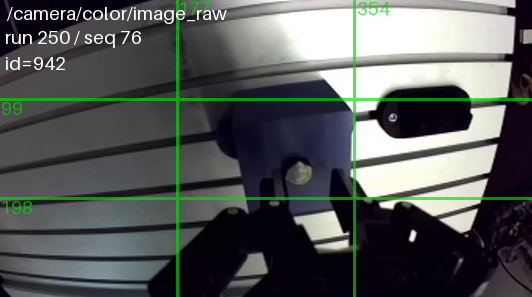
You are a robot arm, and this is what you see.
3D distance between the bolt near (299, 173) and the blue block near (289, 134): 1.1 inches
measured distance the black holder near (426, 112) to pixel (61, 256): 18.7 inches
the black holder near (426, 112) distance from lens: 8.9 inches
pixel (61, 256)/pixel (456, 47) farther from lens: pixel (61, 256)
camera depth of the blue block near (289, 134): 7.3 inches
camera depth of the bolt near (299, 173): 7.6 inches
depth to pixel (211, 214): 12.0 inches
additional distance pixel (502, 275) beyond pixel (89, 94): 57.3 inches
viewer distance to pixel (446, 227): 4.3 inches
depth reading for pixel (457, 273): 3.6 inches
